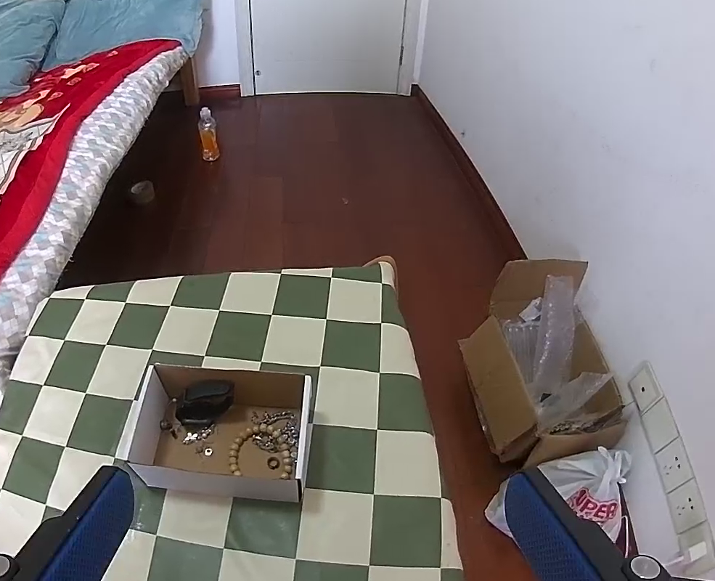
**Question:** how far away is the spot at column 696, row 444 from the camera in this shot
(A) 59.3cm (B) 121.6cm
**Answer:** A

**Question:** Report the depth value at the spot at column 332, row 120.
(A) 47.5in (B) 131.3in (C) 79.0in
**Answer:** C

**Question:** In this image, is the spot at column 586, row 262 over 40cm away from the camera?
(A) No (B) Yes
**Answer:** B

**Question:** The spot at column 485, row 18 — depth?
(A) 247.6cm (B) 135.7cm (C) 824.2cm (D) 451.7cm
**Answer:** B

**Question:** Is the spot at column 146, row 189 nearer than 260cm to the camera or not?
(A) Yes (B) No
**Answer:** A

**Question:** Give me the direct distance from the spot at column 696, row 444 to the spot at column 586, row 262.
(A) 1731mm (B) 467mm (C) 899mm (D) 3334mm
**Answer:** B

